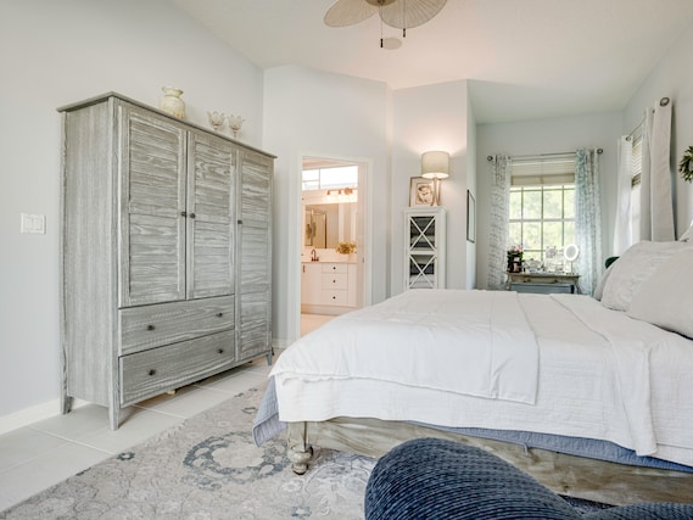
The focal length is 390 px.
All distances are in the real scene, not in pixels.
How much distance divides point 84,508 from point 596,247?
5.42m

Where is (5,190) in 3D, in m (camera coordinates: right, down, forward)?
(-1.81, -0.37, 2.12)

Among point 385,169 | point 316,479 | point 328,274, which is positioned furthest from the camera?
point 328,274

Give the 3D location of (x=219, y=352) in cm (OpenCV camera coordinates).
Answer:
(-93, 68, 287)

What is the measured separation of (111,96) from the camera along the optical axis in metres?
2.15

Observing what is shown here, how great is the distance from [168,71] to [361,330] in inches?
108

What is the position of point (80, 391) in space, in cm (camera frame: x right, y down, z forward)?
(-154, 77, 230)

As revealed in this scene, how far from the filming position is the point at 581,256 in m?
4.87

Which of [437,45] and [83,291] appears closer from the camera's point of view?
[83,291]

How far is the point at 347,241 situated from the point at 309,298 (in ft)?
3.95

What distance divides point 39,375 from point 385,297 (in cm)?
301

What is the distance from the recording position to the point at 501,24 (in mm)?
3053

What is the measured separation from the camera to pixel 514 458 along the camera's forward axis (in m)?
1.33

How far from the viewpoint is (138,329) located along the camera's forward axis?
7.44 ft

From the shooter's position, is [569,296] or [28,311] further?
[569,296]

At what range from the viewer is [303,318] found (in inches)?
239

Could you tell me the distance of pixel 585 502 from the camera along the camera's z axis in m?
1.44

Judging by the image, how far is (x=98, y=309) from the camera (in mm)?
2217

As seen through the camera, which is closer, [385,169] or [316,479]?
[316,479]

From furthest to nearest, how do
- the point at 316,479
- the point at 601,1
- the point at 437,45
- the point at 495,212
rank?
the point at 495,212 → the point at 437,45 → the point at 601,1 → the point at 316,479

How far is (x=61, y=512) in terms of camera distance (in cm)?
145

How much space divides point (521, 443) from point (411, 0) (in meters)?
2.33

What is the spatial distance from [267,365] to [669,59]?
14.5ft
